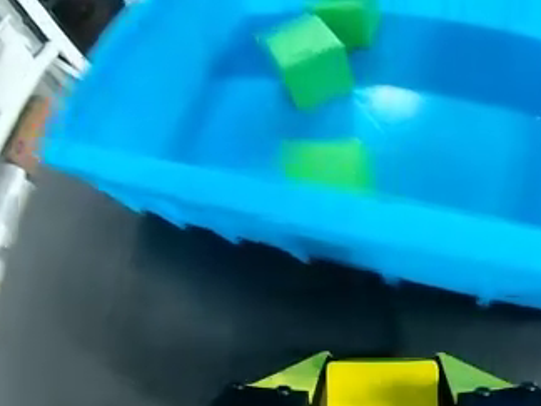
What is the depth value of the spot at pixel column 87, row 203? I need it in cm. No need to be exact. 22
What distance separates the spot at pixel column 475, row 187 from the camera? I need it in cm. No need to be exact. 12
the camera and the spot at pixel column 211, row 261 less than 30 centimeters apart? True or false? true
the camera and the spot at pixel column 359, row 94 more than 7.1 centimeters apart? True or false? true
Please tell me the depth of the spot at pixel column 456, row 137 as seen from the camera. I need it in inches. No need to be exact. 5
